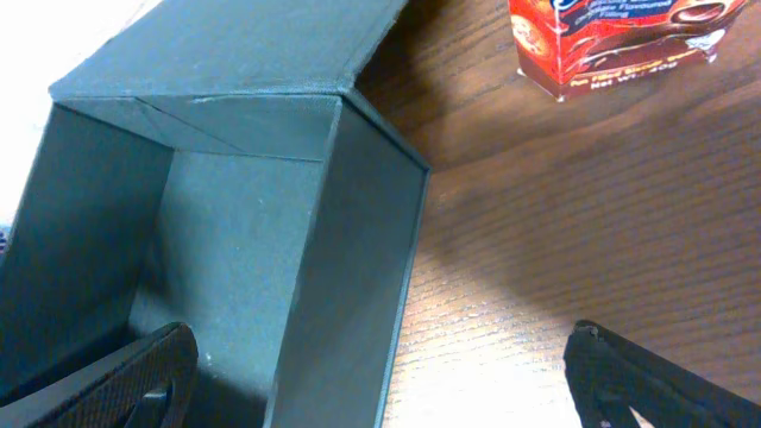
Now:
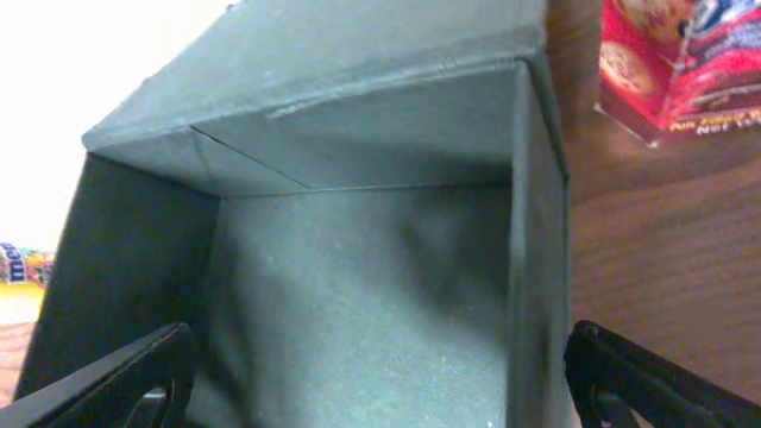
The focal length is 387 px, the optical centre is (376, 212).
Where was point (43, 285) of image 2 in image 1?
hidden
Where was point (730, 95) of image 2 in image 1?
[606, 56]
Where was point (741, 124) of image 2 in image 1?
[620, 79]
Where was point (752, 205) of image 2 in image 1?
[629, 142]
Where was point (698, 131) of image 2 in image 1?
[592, 86]
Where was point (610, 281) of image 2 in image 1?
[530, 209]
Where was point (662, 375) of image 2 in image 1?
on the gripper
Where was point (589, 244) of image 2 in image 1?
[514, 181]
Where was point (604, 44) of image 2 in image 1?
[513, 17]
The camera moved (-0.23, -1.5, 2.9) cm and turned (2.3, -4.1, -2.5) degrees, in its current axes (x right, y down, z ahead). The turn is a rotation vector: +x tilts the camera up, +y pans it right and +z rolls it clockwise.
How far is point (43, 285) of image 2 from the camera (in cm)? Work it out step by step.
Same point in image 1: hidden, so can't triangulate
Depth ≈ 27.9 cm
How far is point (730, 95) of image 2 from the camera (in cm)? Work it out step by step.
Same point in image 1: (606, 56)
Lens distortion: small
Without the rotation = (606, 56) rotated by (-2.3, 4.1, 2.5) degrees = (648, 78)
Parallax in x = 648 - 730 = -82 px
Pixels from centre = 648 - 376 = 272 px
Depth = (focal length * move right - pixels from centre * move ahead) / parallax = (387 * (-0.23) - 272 * 2.9) / (-82) = (-89.01 - 788.8) / (-82) = -877.81 / (-82) = 10.7 cm
